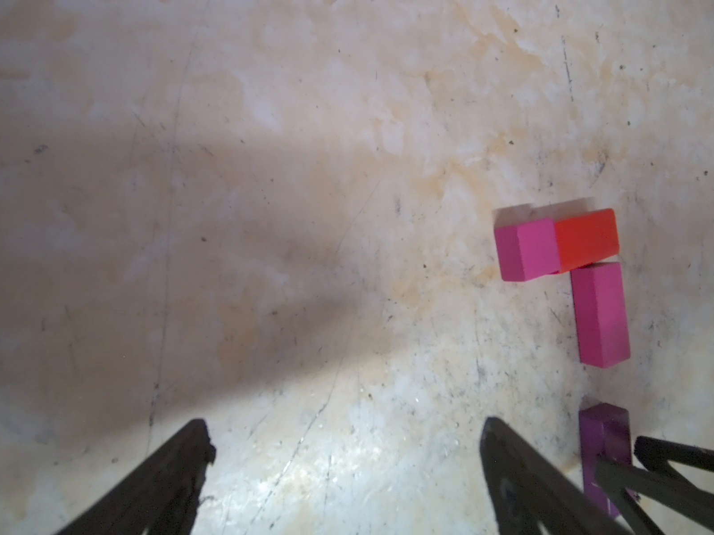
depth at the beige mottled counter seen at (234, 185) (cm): 12.2
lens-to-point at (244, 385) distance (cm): 12.3
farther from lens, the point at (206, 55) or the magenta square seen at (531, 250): magenta square seen at (531, 250)
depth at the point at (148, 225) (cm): 11.0
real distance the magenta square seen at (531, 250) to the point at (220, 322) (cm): 16.3
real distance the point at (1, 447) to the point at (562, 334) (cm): 27.3
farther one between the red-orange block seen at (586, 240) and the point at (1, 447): red-orange block seen at (586, 240)
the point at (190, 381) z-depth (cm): 11.5
